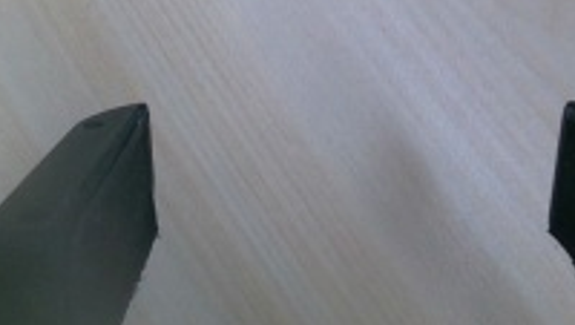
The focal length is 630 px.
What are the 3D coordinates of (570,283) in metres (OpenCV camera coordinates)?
(0.073, 0.031, 0.163)

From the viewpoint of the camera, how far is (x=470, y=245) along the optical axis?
163mm

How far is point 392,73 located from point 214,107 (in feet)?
0.15

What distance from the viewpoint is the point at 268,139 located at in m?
0.16

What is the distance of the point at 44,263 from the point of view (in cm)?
6.8

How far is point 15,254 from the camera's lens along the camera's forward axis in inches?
2.65

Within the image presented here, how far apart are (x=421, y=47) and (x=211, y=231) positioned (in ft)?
0.24

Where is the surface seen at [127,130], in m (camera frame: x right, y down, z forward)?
(-0.023, -0.005, 0.089)

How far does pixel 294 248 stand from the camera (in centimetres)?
16.4

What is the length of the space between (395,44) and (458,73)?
0.060 ft

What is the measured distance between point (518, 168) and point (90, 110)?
0.11m

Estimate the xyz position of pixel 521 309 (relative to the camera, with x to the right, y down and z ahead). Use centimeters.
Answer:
(6.0, 3.7, 16.3)

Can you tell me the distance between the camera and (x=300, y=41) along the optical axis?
16.2 centimetres

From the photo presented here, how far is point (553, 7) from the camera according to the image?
161 mm

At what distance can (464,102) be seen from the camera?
0.16 m

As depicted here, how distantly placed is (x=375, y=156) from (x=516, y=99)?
4.0 centimetres

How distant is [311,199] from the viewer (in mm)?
163

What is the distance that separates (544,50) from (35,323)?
0.14 metres
